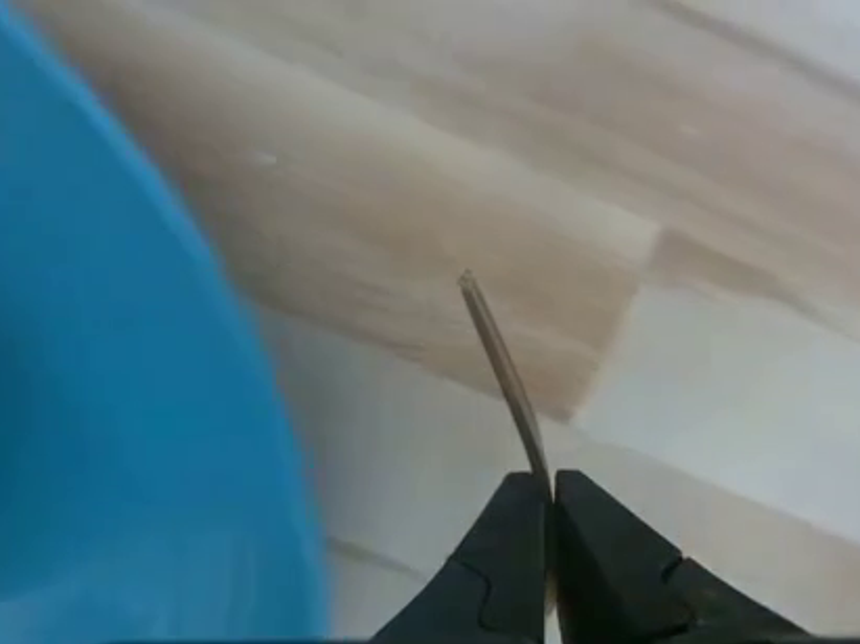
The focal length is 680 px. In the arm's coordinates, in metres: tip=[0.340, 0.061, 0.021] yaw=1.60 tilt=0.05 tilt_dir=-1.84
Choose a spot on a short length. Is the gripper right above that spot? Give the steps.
Short length: at (494, 343)
Where the gripper would land: (537, 415)
Error right in the image ≈ -0.010 m
Error up in the image ≈ 0.014 m
Image right, in the arm's axes = (cos(yaw), sin(yaw)) = (cos(1.60), sin(1.60)) = (-0.029, 1.000)
Image up, in the arm's axes = (-sin(yaw), cos(yaw)) = (-1.000, -0.029)
Move = error right × image right + error up × image up = -0.010 × (-0.029, 1.000) + 0.014 × (-1.000, -0.029) = (-0.014, -0.010) m
New position = tip + move = (0.340, 0.061) + (-0.014, -0.010) = (0.326, 0.051) m
Length of the move = √((-0.014)² + (-0.010)²) = 0.017 m
Lined up (within 0.02 m)? 0.017 < 0.02, so yes
